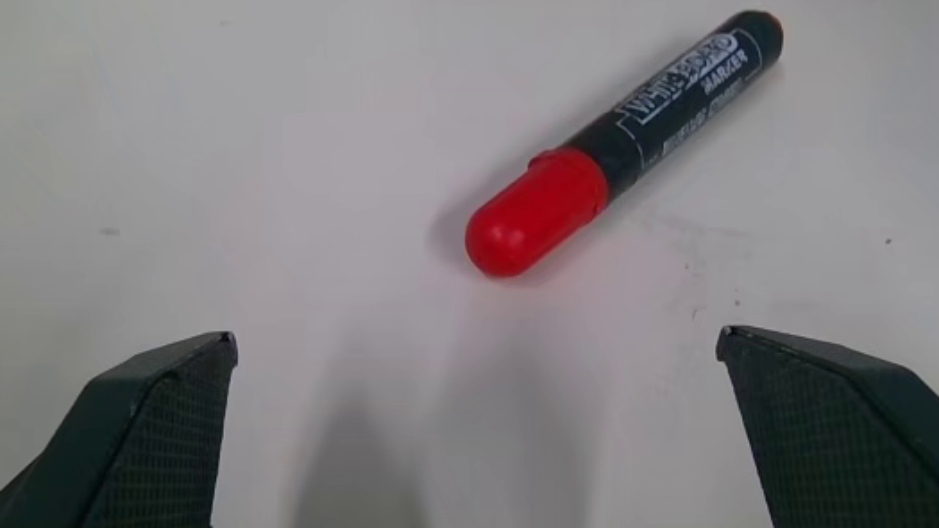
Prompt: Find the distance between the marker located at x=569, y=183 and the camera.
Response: about 16.1 cm

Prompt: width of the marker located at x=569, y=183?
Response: about 1.7 cm

